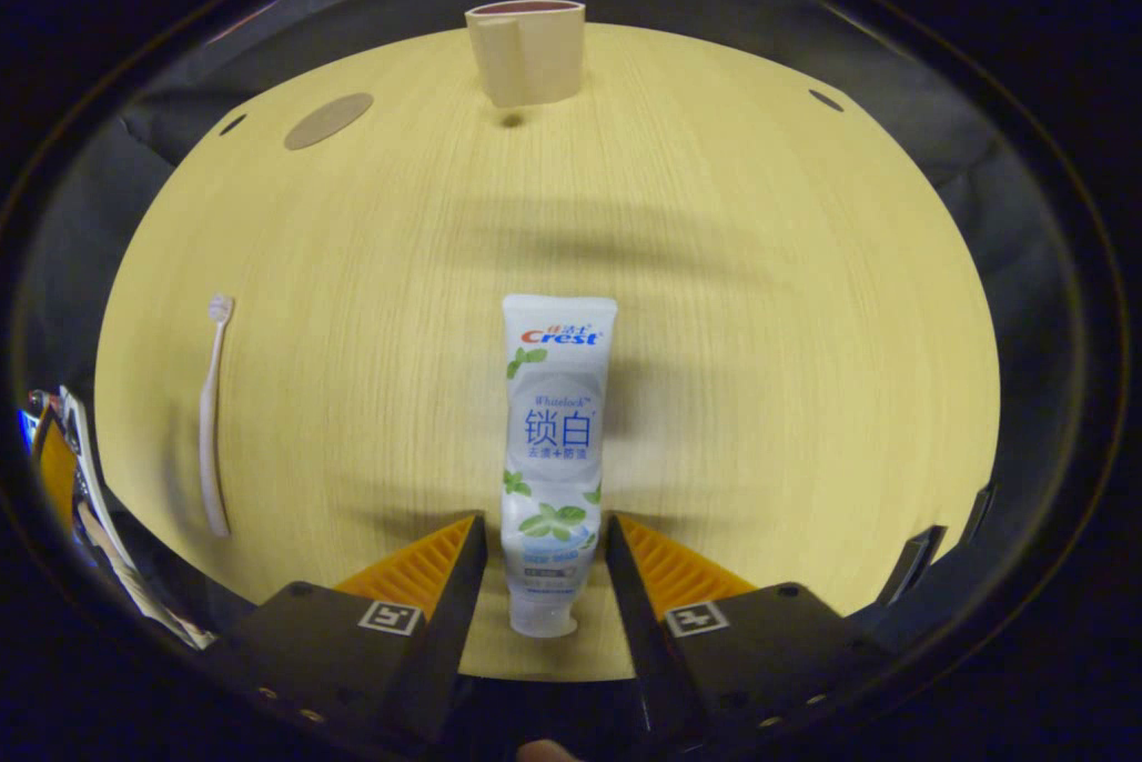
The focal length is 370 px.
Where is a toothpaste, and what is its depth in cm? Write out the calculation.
Position in the image: (552, 450)
Opposite edges: (504, 466), (601, 466)
Apparent span = 601 - 504 = 97 px
Physical span ≈ 2.9 cm
Depth = focal length * physical span / apparent span = 370 * 2.9 / 97 = 11.1 cm
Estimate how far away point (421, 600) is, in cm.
7.4
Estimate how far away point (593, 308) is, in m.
0.11
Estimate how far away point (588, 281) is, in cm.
14.1
